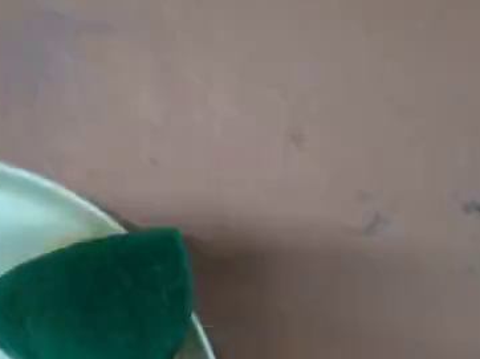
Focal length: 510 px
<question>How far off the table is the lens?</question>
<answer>16.9 centimeters.</answer>
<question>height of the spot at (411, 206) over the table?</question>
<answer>0.0 centimeters.</answer>
